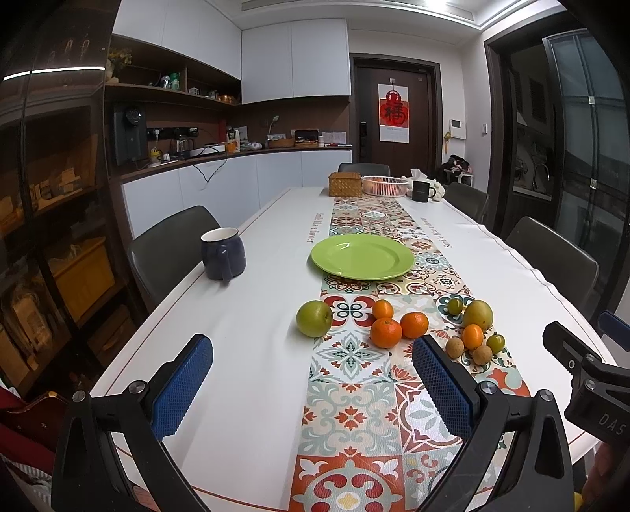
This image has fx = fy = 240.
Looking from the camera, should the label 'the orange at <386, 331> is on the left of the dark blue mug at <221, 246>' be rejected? Yes
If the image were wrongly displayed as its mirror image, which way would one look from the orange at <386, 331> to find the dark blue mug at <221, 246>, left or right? Right
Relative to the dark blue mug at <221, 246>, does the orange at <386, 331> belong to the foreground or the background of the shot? The foreground
